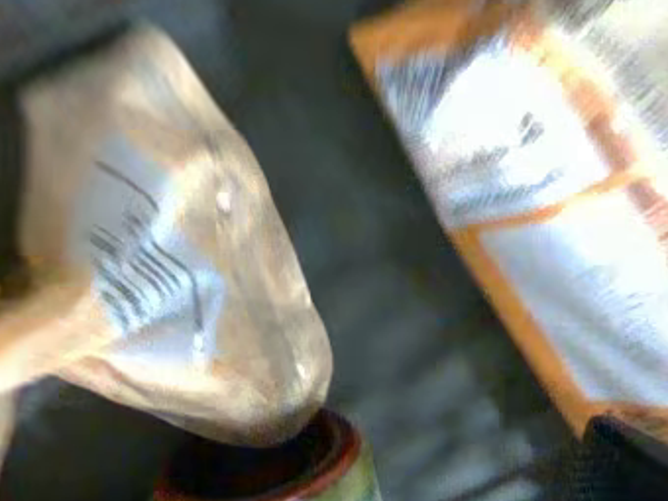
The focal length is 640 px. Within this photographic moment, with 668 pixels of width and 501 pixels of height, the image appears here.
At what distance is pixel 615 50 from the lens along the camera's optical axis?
0.127m

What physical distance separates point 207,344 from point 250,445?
4.2 cm

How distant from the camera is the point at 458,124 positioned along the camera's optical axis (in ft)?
0.511

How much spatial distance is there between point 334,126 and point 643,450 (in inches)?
5.70

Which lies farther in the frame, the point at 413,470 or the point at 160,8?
the point at 413,470

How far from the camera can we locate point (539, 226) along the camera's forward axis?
161 millimetres

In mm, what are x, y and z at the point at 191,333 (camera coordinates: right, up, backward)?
(-36, -21, -158)

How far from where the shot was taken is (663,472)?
0.291 ft

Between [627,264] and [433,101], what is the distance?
5.8 cm

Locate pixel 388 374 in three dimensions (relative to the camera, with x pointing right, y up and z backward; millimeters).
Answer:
(18, -43, -228)

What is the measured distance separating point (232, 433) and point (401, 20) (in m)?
0.120

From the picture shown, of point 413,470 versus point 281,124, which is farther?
point 413,470

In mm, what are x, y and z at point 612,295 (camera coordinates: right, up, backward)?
(65, -11, -162)

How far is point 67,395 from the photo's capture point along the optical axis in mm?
207

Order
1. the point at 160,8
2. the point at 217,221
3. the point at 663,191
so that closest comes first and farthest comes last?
the point at 663,191
the point at 217,221
the point at 160,8

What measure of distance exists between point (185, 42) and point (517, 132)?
111 mm

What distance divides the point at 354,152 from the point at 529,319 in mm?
76

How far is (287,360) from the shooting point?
18.3cm

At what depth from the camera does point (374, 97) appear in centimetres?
21.4

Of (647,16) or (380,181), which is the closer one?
(647,16)

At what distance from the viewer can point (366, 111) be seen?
21.4 centimetres

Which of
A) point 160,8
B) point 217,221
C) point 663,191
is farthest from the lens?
point 160,8

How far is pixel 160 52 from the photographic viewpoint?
176mm
